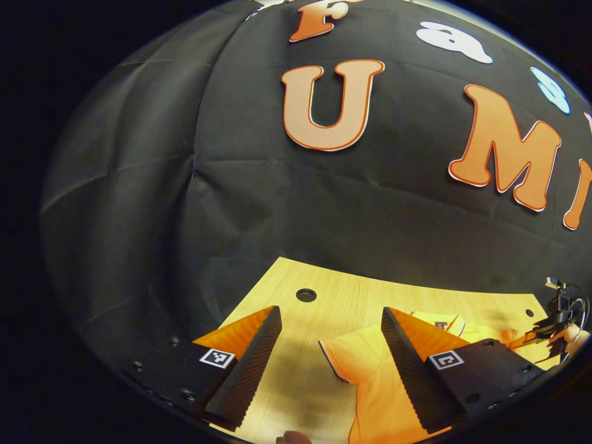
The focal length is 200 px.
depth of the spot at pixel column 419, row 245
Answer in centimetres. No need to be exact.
47 cm

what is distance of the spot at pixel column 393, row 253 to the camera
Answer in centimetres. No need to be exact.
52 cm

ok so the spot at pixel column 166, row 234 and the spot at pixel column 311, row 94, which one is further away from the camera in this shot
The spot at pixel column 166, row 234

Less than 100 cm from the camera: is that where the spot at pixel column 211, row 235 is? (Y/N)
Y

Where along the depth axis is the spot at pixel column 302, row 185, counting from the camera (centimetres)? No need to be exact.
56 cm

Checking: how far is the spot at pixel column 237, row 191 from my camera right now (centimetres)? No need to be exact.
60 cm

